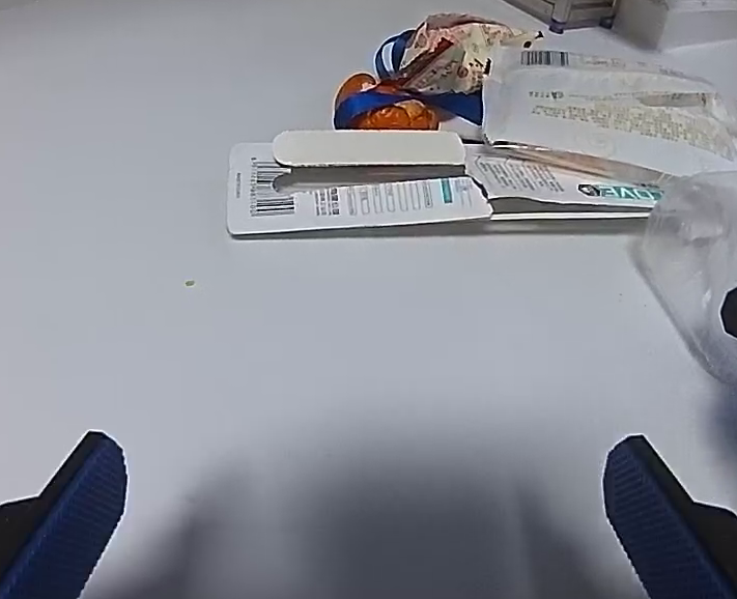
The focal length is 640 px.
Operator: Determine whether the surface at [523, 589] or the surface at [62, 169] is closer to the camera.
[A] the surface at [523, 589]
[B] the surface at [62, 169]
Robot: [A] the surface at [523, 589]
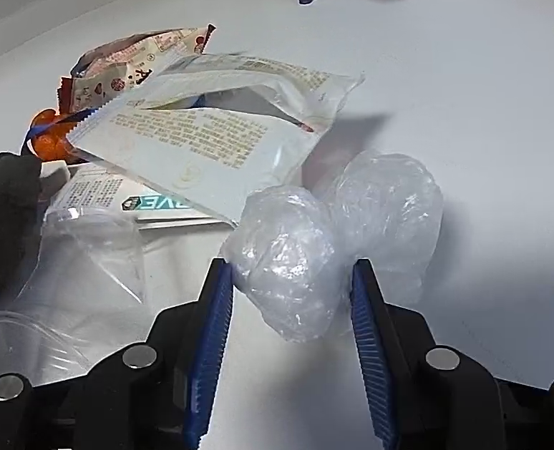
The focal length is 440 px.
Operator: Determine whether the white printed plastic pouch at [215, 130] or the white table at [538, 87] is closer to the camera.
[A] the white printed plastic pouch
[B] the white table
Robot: [A] the white printed plastic pouch
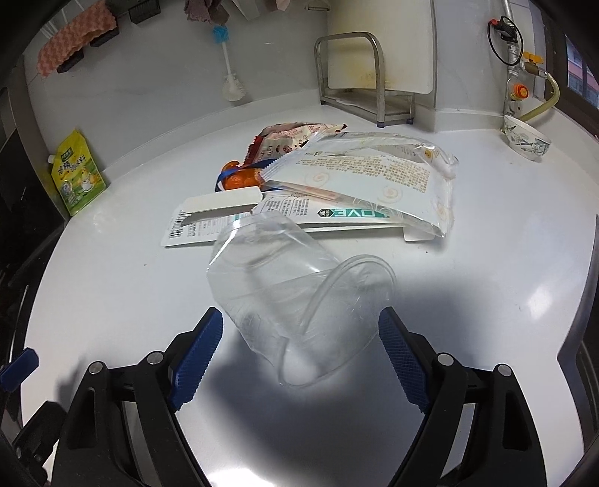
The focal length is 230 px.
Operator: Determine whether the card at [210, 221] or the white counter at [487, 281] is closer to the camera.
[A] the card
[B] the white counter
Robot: [B] the white counter
